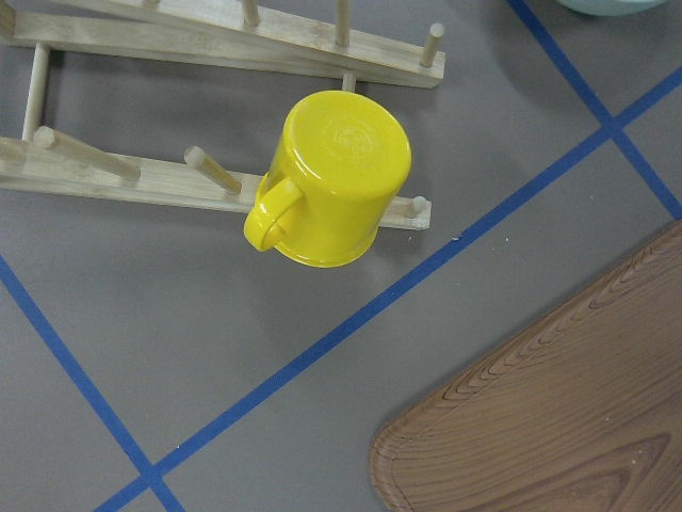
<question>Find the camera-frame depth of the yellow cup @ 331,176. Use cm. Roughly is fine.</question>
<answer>Roughly 23 centimetres.</answer>
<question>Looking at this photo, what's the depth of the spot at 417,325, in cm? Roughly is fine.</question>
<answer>34 centimetres.</answer>
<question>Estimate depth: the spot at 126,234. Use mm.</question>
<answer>Depth: 341 millimetres.</answer>
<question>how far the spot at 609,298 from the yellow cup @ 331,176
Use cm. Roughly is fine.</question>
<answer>Roughly 22 centimetres in a straight line.</answer>
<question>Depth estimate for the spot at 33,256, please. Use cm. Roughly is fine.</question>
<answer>Around 34 centimetres.</answer>
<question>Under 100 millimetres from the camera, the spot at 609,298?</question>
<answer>Nope</answer>
